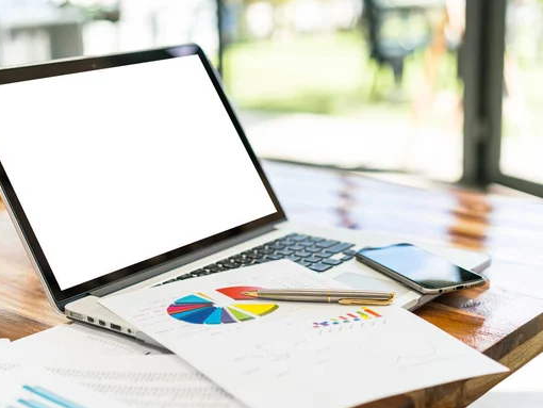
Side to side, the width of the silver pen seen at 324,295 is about 0.4 inches.
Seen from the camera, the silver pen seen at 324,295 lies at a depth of 40.2 inches.
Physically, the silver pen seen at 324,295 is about 4.9 inches in length.
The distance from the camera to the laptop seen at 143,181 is 46.0 inches.
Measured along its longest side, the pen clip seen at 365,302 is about 1.7 inches.
